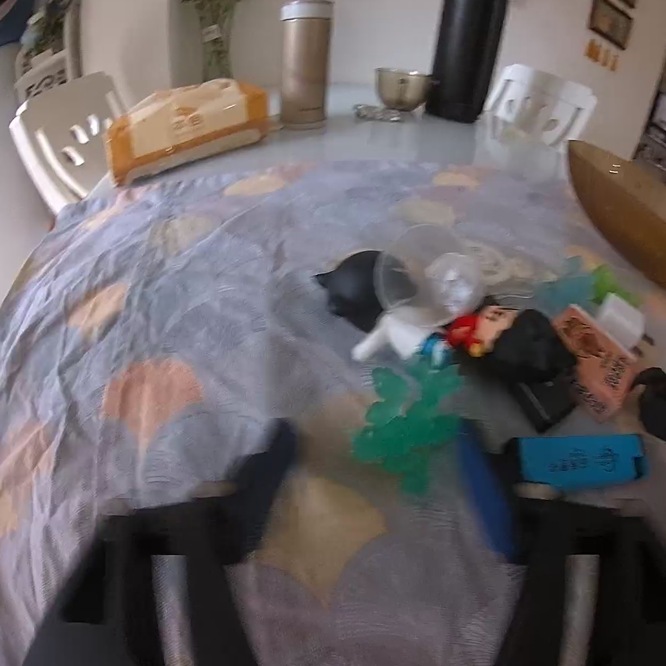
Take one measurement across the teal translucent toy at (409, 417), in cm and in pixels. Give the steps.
True size ~ 4.5 cm
Edge pixels: (394, 473), (426, 360)
Size in pixels = sqrt((426 - 394)**2 + (473 - 360)**2) = 117 px
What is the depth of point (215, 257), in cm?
18.7
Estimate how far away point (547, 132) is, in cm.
63.3
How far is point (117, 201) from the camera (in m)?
0.234
